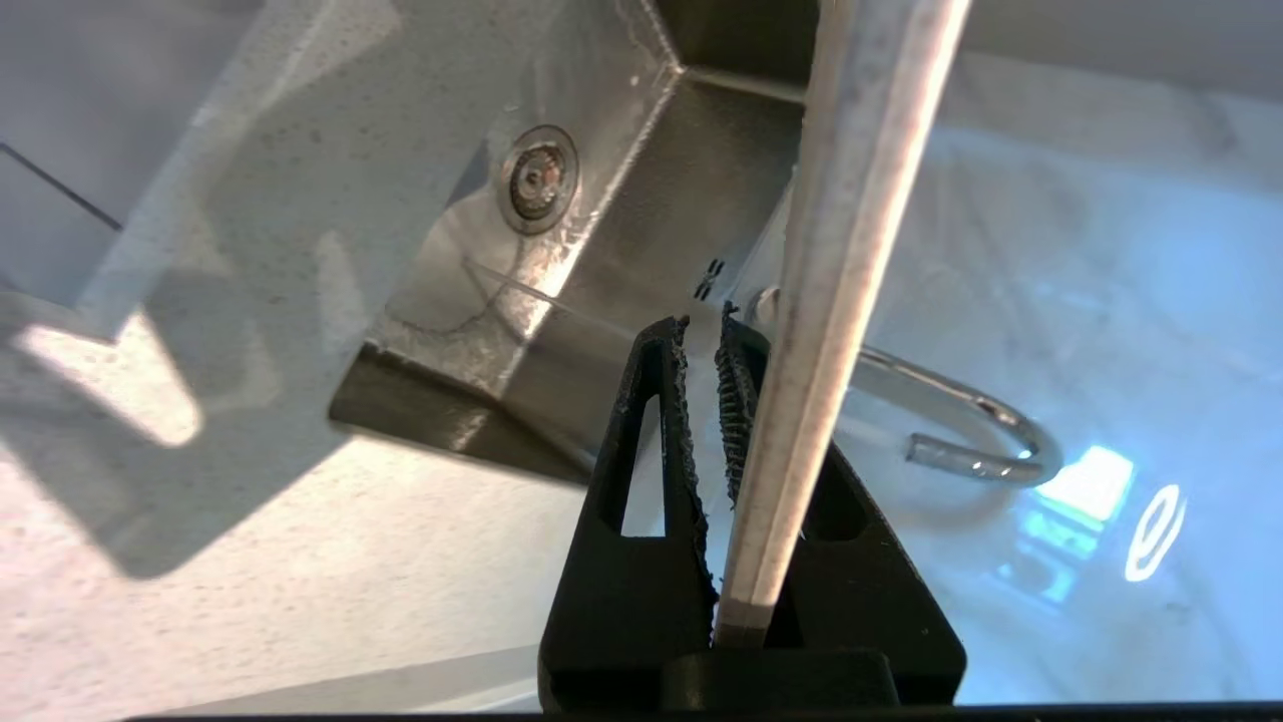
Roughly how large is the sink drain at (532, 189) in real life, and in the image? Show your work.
Physical size: about 11.5 cm
Edges: (514, 227), (562, 131)
Size in the image = sqrt((562 - 514)^2 + (227 - 131)^2) = 107 px
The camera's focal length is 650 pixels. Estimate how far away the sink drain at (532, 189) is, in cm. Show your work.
Depth = focal length * physical size / size in the image = 650 * 11.5 / 107 = 69.9 cm
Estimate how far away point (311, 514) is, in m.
0.34
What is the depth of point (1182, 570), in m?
0.57
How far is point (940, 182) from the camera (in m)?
0.76
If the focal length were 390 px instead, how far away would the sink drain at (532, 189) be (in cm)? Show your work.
Depth = focal length * physical size / size in the image = 390 * 11.5 / 107 = 41.9 cm
